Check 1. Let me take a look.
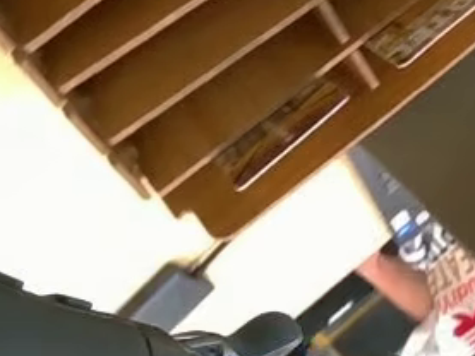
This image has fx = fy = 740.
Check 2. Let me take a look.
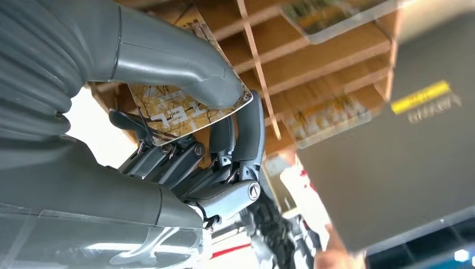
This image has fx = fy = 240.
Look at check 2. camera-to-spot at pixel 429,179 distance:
25.3 cm
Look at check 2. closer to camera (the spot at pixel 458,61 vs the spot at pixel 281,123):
the spot at pixel 281,123
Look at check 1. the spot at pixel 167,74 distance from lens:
28.6 cm
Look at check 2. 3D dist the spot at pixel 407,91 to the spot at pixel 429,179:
12.5 cm
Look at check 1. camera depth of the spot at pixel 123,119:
28.4 cm
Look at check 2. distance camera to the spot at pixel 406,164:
26.8 cm
